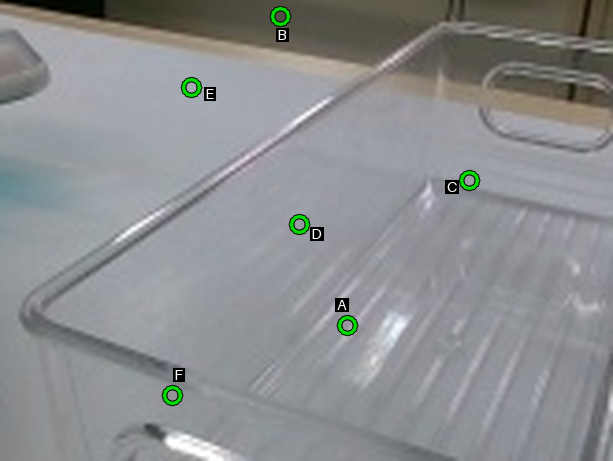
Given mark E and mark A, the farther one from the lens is mark E.
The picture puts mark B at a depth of 168.0 cm.
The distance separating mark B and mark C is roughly 139.4 cm.
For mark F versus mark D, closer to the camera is mark F.
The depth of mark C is 35.8 cm.
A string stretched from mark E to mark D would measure 25.9 cm.
